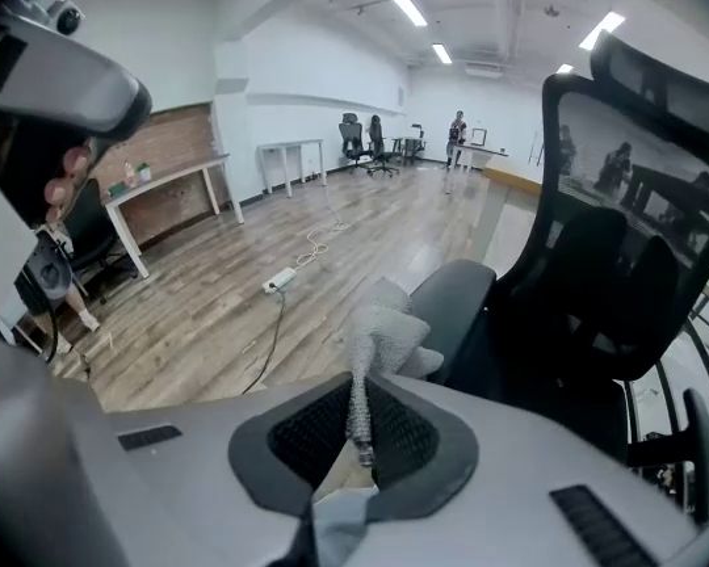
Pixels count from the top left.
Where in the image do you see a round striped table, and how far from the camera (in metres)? I don't see the round striped table anywhere in the frame.
